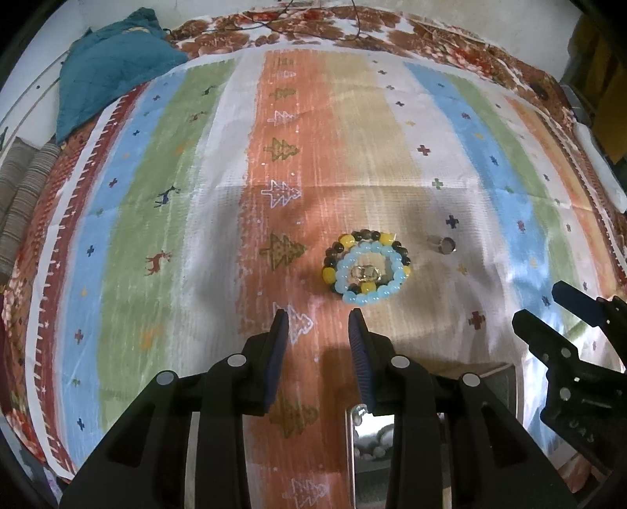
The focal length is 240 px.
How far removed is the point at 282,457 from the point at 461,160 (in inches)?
16.39

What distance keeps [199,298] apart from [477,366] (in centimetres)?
28.2

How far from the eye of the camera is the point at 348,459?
0.490 feet

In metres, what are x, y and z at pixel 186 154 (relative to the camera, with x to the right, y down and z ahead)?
(-0.176, -0.140, 0.266)

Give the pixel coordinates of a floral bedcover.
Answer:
(450, 42)

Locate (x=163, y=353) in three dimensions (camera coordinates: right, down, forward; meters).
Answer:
(-0.144, 0.089, 0.180)

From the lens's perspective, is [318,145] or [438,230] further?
[318,145]

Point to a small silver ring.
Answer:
[444,244]

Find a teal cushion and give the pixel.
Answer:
(114,74)

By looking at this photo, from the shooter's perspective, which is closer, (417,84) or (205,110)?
(205,110)

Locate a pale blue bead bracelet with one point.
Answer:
[368,269]

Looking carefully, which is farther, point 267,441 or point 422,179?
point 422,179

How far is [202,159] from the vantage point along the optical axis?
26.2cm

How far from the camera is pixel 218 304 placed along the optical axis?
200 millimetres

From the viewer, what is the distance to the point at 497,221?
251 mm

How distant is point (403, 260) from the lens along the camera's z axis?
0.742 ft

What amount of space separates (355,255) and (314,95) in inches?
10.71

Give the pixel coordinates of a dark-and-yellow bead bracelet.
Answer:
(345, 243)

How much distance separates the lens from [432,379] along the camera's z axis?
71 mm

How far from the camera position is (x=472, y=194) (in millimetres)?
263

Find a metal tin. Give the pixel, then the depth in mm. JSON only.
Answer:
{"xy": [505, 376], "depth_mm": 135}

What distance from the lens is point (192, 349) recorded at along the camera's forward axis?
18.3cm

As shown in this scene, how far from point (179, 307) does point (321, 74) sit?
1.411 ft
